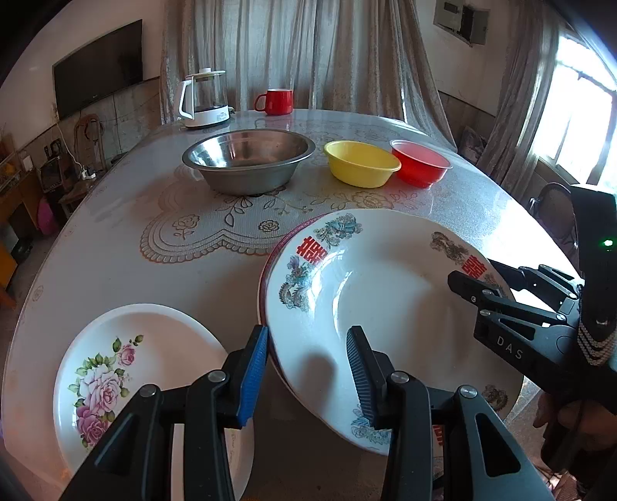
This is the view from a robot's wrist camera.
The red bowl at (420, 167) sits 31 cm from the camera.
From the viewpoint of this photo, the point at (405, 287) is 19 cm away.
The point at (361, 167) and the white rose plate at (127, 370) differ in depth, and the closer of them is the white rose plate at (127, 370).
The red mug at (276, 100) sits 59 cm from the camera.
Weighing the point at (376, 277) against the steel bowl at (248, 158) for camera distance, the nearer is the point at (376, 277).
The estimated distance from the red bowl at (420, 167) to the red mug at (276, 100) is 53 cm.
